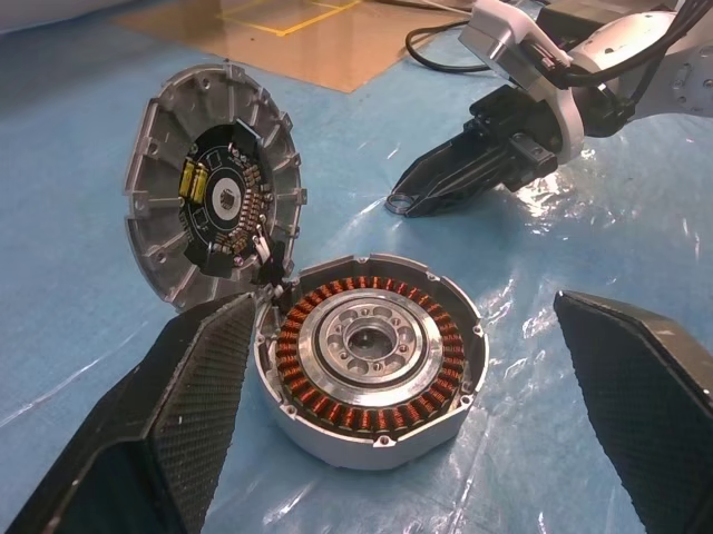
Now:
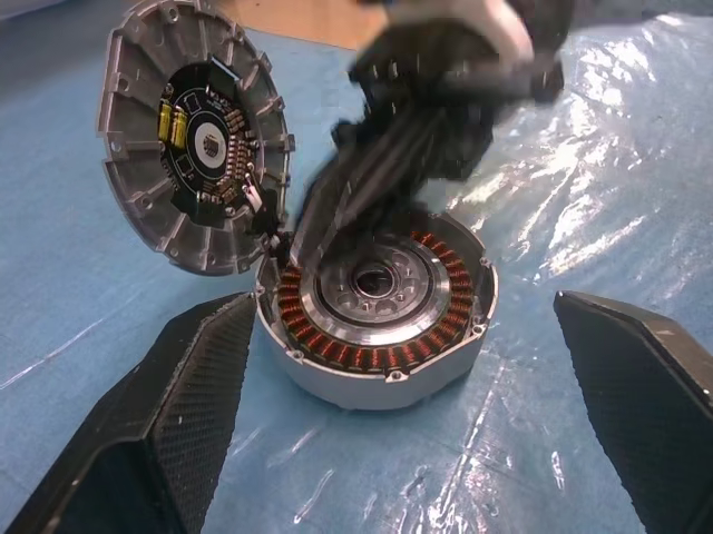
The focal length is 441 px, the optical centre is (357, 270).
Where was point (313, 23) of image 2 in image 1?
[307, 64]
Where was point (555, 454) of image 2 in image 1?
[540, 513]
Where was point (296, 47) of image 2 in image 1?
[291, 87]
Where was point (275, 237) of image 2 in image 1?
[279, 286]
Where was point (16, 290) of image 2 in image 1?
[3, 328]
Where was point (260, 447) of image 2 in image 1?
[257, 502]
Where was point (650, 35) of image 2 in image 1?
hidden
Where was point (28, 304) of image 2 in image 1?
[16, 343]
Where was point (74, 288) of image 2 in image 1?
[65, 328]
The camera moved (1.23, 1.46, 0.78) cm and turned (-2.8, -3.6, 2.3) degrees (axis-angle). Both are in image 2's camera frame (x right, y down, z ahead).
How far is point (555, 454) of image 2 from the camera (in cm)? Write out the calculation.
Same point in image 1: (540, 513)
Lens distortion: small
Corrected for the turn = (540, 513) rotated by (2.8, 3.6, -2.3) degrees = (578, 484)
Disparity in y = 484 - 454 = 30 px
Pixels from centre = 484 - 270 = 214 px
Depth = (focal length × move down - pixels from centre × move ahead) / disparity = (441 × 1.46 - 214 × 0.78) / 30 = (643.86 - 166.92) / 30 = 476.94 / 30 = 15.9 cm
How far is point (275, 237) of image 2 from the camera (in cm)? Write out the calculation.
Same point in image 1: (279, 286)
Lens distortion: small
Corrected for the turn = (279, 286) rotated by (2.8, 3.6, -2.3) degrees = (308, 267)
Disparity in x = 308 - 275 = 33 px
Pixels from centre = 308 - 357 = -49 px
Depth = (focal length × move right - pixels from centre × move ahead) / disparity = (441 × 1.23 - (-49) × 0.78) / 33 = (542.43 - (-38.22)) / 33 = 580.65 / 33 = 17.6 cm
